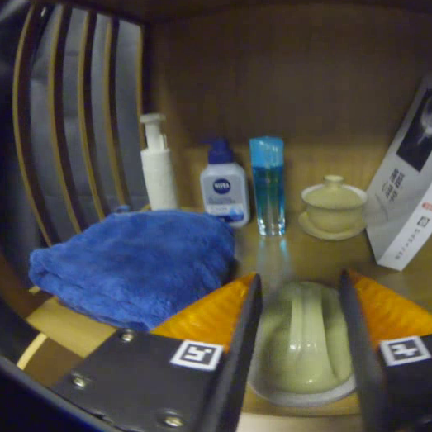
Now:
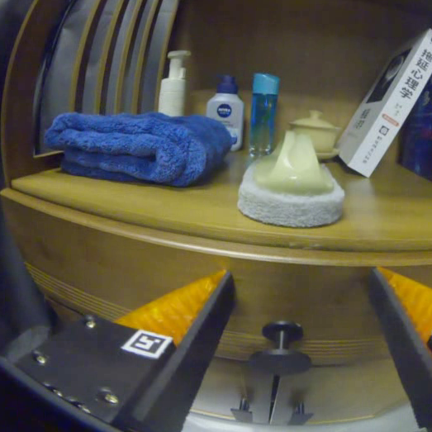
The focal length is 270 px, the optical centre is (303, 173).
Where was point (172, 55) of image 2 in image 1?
[146, 120]
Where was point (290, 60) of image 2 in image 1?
[294, 93]
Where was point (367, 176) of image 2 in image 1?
[400, 270]
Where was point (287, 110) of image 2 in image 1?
[299, 167]
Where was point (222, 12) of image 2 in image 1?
[199, 40]
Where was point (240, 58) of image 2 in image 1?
[232, 100]
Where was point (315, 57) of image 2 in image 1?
[327, 89]
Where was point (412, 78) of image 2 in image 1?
out of view
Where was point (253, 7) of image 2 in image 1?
[236, 29]
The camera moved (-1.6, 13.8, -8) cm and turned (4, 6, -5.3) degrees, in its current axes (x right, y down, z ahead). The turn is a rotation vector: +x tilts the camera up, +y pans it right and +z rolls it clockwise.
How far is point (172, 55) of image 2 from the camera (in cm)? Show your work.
Match in image 1: (146, 120)
Lens distortion: too large to triangulate
Depth ≈ 36.2 cm
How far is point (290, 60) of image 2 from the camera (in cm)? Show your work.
Match in image 1: (294, 93)
Lens distortion: too large to triangulate
Depth ≈ 45.7 cm
